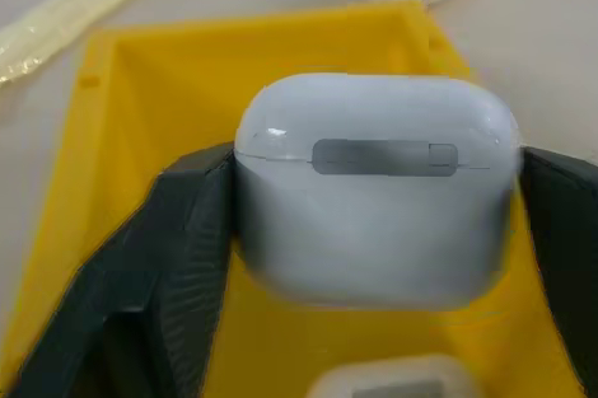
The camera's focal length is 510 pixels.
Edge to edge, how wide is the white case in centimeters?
4.8
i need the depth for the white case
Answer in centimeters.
8.5
